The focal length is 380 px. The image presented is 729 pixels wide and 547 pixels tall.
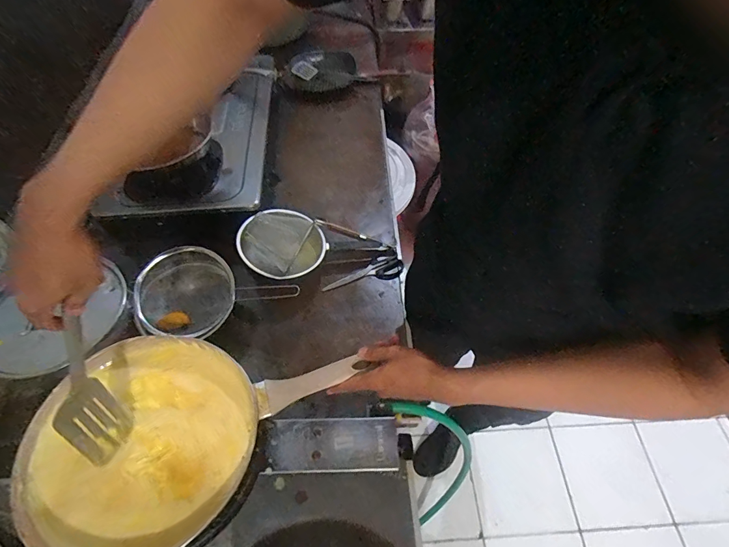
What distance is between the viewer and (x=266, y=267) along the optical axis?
854 mm

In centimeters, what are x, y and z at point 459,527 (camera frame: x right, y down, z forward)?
(29.5, 78.4, 119.0)

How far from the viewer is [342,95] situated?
4.254 feet

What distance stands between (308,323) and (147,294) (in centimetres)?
32.9

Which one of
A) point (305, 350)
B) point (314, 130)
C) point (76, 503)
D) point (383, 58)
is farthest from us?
point (383, 58)

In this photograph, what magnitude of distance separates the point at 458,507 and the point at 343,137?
48.23 inches

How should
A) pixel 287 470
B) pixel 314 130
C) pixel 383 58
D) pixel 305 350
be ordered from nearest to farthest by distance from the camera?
pixel 287 470, pixel 305 350, pixel 314 130, pixel 383 58

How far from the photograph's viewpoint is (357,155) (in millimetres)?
1188

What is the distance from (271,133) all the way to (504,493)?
4.449ft

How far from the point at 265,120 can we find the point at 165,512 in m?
0.979

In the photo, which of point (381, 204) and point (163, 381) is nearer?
point (163, 381)

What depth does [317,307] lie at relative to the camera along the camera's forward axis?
87.0cm

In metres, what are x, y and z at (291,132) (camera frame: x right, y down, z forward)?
(-0.223, -0.430, 1.173)

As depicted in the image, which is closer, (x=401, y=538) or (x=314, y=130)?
(x=401, y=538)

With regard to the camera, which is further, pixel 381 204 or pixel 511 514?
pixel 511 514

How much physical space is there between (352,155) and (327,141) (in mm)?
90

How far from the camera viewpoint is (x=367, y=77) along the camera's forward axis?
1.418 meters

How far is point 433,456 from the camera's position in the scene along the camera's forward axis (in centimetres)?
123.7

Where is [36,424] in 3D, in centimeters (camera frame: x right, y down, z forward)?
(-44.7, 20.6, 52.4)

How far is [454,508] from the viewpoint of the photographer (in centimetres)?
122.0

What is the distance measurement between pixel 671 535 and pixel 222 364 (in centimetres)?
142.5

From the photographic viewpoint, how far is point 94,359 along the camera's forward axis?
0.579m

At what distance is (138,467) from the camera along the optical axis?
1.727 ft
